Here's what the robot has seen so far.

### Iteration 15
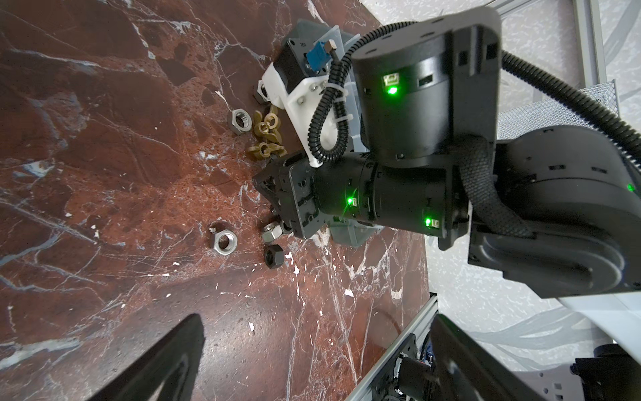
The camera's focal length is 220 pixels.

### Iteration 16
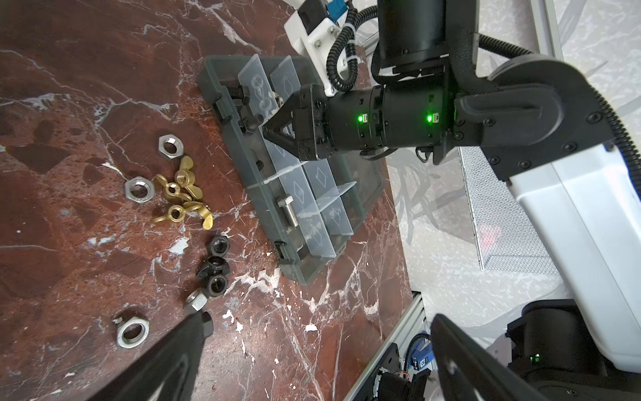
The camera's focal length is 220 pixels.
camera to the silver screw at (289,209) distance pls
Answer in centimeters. 36.0 cm.
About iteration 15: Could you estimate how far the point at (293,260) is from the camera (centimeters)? 30.8 cm.
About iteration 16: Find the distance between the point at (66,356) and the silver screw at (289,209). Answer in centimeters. 26.1 cm.
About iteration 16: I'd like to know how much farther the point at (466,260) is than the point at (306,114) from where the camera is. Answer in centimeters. 40.3 cm.
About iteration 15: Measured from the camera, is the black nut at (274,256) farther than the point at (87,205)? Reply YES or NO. YES.
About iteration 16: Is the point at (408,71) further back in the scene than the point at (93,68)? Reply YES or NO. NO.
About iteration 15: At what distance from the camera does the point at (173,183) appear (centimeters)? 21.0 cm.
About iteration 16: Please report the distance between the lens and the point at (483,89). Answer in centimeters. 15.7 cm.
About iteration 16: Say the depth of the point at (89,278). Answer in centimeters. 20.1 cm.
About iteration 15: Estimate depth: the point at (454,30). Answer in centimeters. 9.4 cm.
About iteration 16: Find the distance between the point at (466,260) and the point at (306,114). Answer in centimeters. 62.3 cm.
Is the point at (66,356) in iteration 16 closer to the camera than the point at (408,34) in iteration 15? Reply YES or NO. NO.
